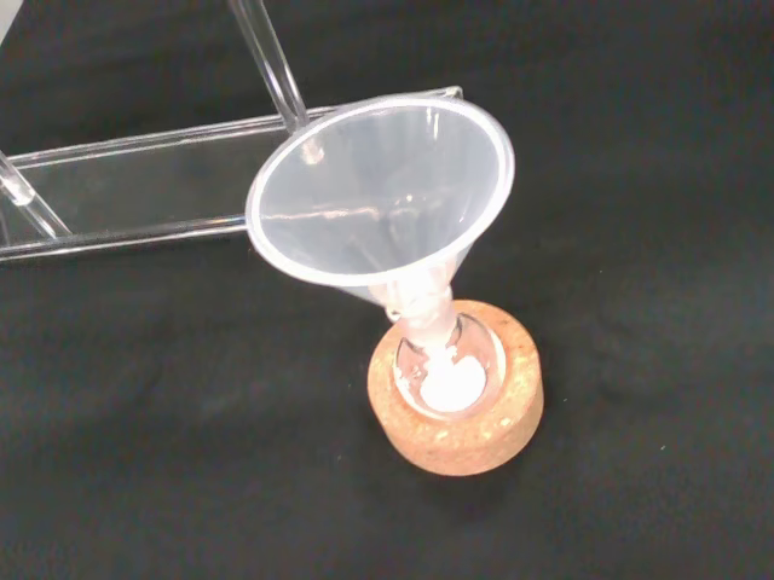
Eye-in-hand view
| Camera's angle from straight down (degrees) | 39 |
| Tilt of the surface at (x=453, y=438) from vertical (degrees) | 80 |
